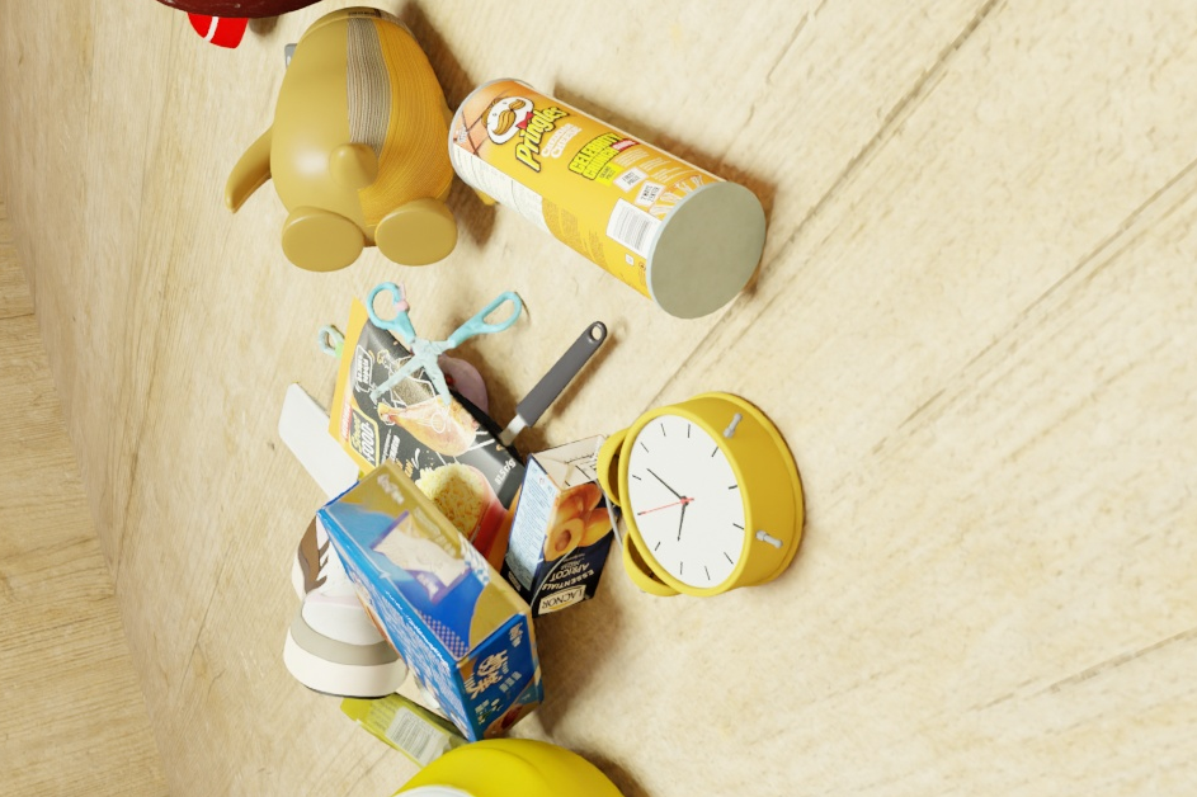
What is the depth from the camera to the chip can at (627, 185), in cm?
67.9
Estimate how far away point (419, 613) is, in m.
0.82
